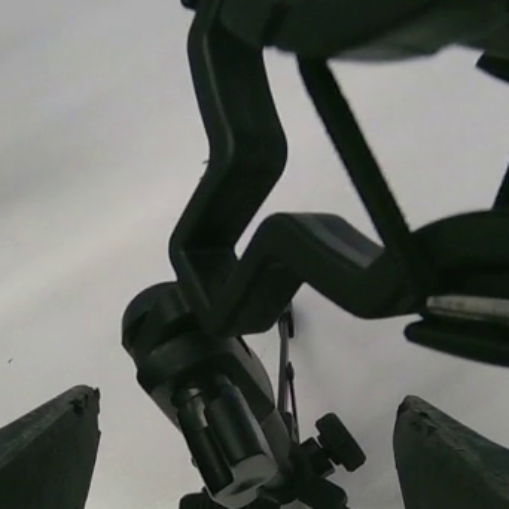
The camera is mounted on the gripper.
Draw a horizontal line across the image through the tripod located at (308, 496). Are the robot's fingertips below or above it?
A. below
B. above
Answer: B
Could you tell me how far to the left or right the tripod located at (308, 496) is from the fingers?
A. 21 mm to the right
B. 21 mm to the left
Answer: A
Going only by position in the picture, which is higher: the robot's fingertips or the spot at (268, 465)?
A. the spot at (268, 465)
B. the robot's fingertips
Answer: B
